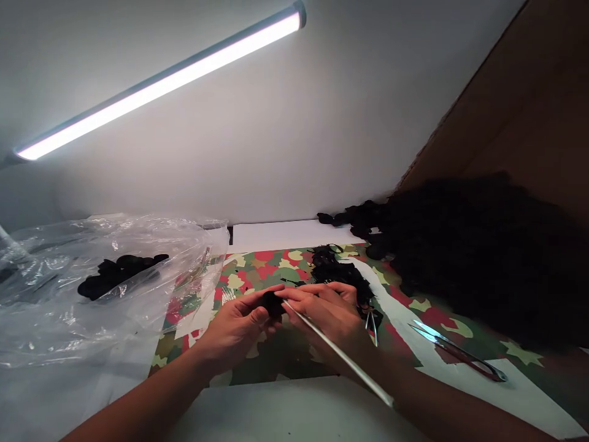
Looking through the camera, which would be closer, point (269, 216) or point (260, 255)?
point (260, 255)

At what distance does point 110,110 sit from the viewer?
0.568 ft

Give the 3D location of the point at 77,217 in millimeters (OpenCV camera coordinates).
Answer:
(-564, -10, 388)

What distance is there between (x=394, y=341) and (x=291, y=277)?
19.3 centimetres

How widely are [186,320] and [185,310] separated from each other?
0.073 feet

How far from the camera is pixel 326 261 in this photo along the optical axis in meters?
0.441

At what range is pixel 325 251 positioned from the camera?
48.4 cm

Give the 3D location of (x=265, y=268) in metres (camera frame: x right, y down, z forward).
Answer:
(-0.068, 0.142, 0.431)

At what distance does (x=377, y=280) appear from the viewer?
44.1 cm

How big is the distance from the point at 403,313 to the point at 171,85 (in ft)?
1.828

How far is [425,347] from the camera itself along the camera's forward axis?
34.4cm

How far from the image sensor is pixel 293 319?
24.1 cm

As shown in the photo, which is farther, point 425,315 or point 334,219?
point 334,219

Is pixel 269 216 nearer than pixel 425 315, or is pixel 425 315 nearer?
pixel 425 315

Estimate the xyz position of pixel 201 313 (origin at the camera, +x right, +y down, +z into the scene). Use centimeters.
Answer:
(-16.5, 22.2, 32.1)

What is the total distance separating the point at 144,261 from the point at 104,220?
0.471 feet

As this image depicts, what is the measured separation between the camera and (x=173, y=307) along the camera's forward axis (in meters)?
0.322

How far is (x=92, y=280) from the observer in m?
0.310

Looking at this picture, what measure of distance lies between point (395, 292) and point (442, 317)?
0.071 metres

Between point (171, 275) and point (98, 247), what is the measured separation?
0.627 feet

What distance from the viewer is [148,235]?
1.267 ft
